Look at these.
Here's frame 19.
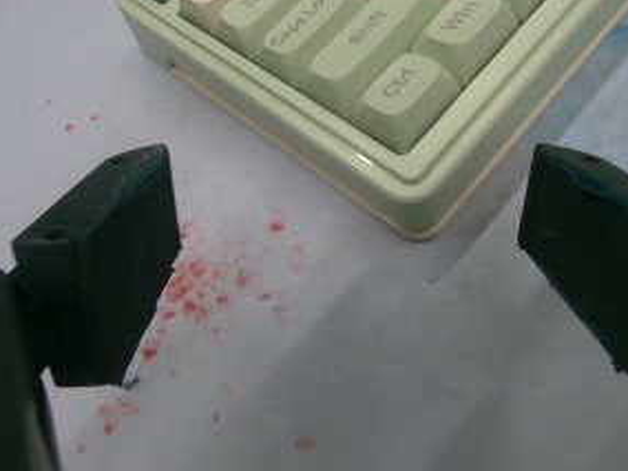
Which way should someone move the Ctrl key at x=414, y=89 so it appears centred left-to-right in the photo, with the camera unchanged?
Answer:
left
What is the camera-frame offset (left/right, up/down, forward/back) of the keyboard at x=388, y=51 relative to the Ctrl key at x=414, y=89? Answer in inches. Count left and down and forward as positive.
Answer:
+0.2, -0.5, +0.4
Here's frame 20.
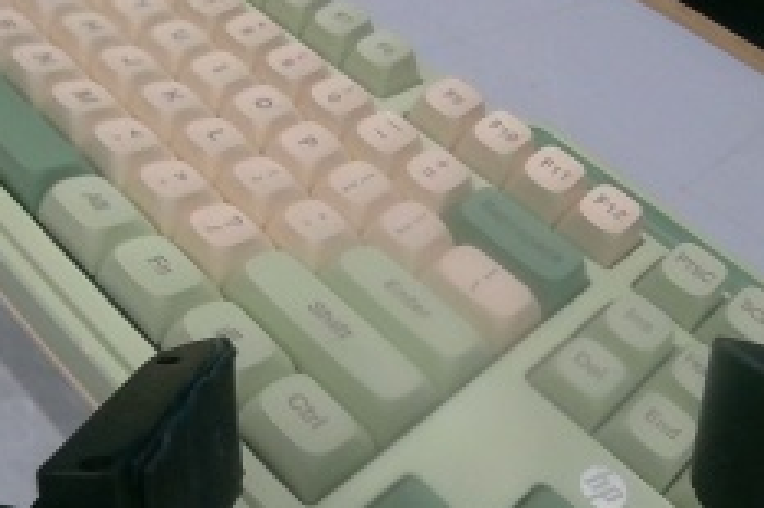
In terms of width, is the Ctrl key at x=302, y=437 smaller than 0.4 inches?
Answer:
no
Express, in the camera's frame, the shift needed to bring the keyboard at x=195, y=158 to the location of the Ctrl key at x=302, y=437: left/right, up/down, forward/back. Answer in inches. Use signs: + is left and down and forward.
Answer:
-1.3, +2.5, -1.8
